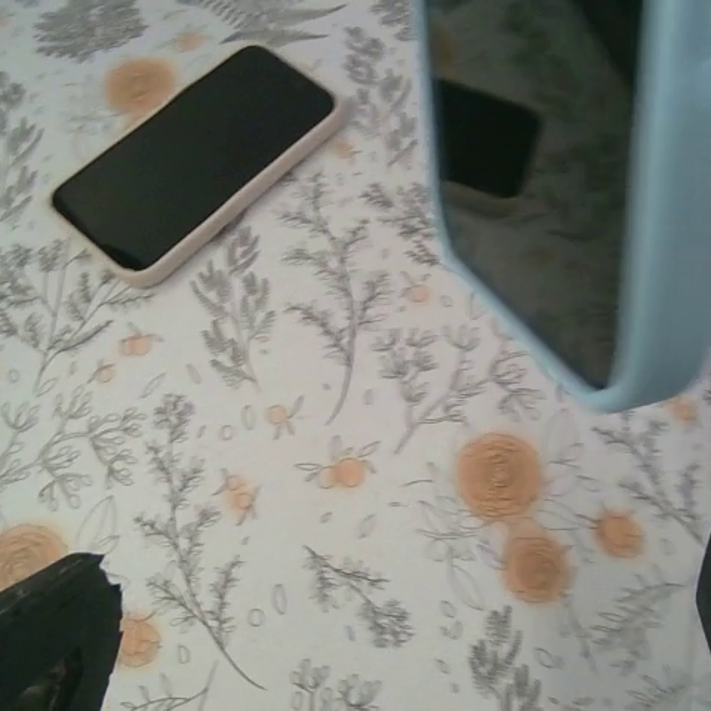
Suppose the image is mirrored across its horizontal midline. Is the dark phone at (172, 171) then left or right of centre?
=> left
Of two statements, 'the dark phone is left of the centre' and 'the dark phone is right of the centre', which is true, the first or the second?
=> the first
